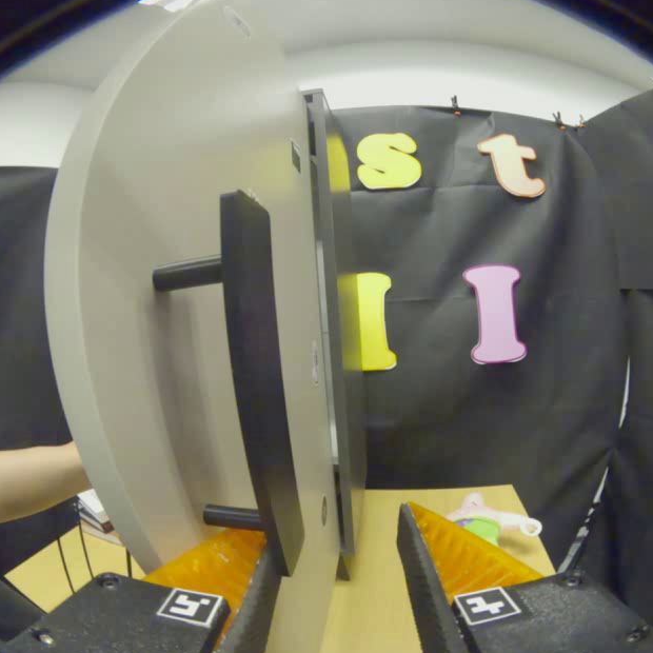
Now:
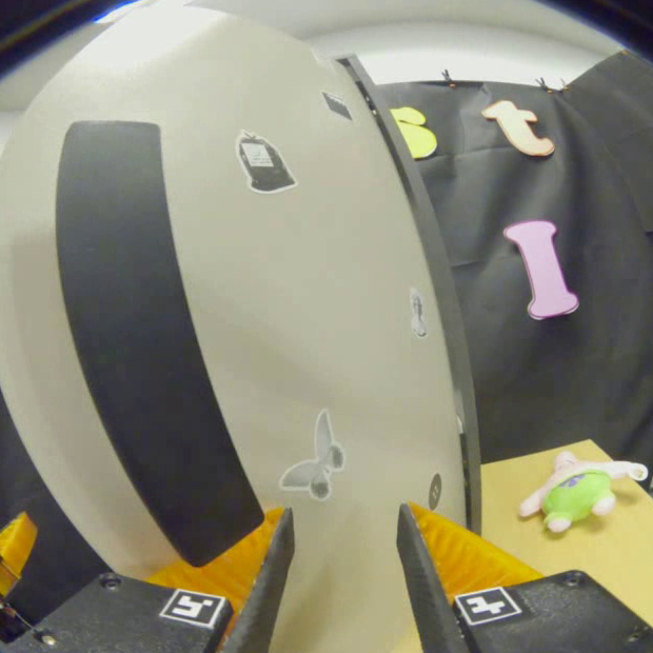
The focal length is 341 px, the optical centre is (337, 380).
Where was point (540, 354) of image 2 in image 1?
[476, 397]
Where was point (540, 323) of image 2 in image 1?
[482, 368]
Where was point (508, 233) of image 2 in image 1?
[467, 274]
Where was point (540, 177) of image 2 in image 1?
[520, 220]
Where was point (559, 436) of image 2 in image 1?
[478, 477]
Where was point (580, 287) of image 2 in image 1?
[534, 336]
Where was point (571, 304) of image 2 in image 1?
[518, 353]
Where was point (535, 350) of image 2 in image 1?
[472, 392]
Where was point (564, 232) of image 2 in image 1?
[528, 279]
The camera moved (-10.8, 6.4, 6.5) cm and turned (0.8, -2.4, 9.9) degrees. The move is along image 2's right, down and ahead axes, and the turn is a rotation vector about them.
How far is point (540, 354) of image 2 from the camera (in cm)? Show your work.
Same point in image 1: (476, 397)
Lens distortion: too large to triangulate
Depth: about 71.2 cm
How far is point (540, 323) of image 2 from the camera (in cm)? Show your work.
Same point in image 1: (482, 368)
Lens distortion: too large to triangulate
Depth: about 69.1 cm
